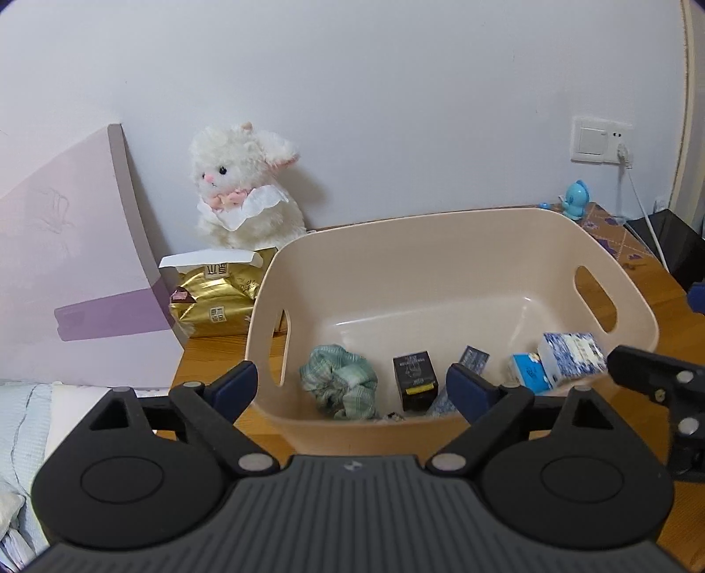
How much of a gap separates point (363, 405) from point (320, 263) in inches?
5.86

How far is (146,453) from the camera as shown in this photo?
0.178ft

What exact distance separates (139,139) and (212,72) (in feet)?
0.58

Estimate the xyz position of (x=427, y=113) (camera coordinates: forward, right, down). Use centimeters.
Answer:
(44.8, 11.3, -26.8)

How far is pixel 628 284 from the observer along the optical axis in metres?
0.20

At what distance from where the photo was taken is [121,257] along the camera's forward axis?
18.39 inches

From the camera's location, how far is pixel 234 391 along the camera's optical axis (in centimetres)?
11.6

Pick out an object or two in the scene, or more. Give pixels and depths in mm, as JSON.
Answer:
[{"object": "beige plastic bin", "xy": [432, 247], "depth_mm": 321}, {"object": "small black box", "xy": [415, 379], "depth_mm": 270}, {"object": "white plush bunny", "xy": [243, 185], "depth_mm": 399}, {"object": "gold snack bag", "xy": [216, 299], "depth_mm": 370}, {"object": "green checked cloth", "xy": [339, 381], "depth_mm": 254}]

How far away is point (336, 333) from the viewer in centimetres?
36.1

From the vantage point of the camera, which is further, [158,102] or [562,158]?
[562,158]

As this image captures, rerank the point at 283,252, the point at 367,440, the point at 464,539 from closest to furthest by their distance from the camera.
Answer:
1. the point at 464,539
2. the point at 367,440
3. the point at 283,252

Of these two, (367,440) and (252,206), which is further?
(252,206)

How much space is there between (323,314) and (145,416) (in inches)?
11.33

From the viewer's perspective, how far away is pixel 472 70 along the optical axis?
401 mm

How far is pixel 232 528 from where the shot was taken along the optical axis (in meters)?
0.04

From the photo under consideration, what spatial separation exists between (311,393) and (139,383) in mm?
599

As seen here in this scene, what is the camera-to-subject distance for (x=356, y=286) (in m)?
0.35

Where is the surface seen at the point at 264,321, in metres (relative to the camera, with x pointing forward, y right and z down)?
(0.245, -0.069, 0.026)
